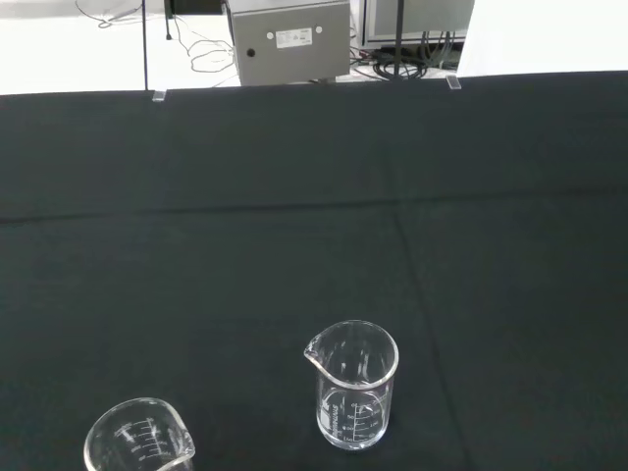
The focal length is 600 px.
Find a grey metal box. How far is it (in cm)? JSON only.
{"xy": [287, 38], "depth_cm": 207.1}
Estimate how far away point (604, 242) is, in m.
0.73
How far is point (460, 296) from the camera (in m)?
0.66
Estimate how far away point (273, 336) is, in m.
0.62
